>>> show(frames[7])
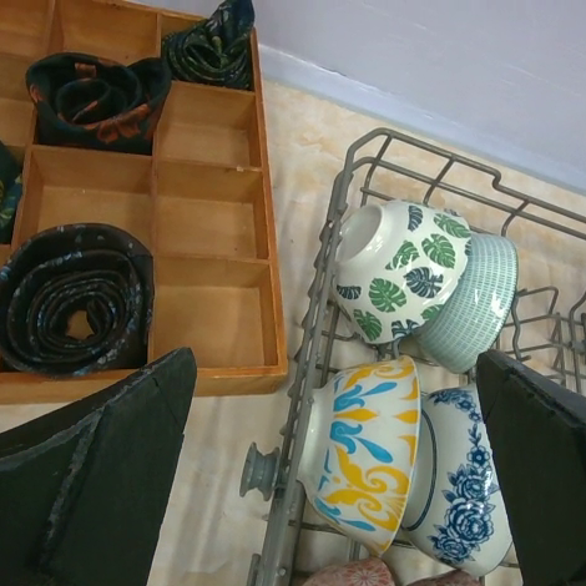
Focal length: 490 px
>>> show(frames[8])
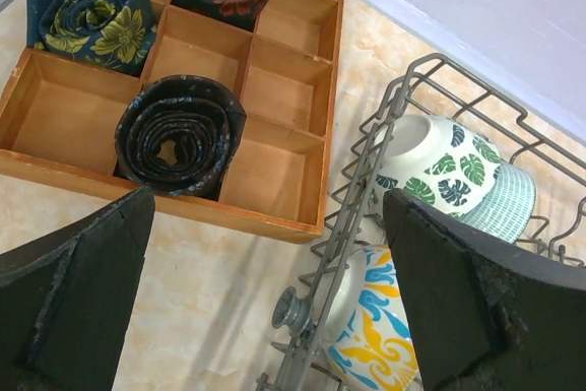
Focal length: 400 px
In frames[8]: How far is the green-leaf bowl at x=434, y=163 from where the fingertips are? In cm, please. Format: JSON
{"estimate_cm": 20.9}
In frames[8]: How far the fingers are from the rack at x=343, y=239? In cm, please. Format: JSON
{"estimate_cm": 17.1}
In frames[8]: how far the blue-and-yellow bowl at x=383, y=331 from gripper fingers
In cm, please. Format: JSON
{"estimate_cm": 15.0}
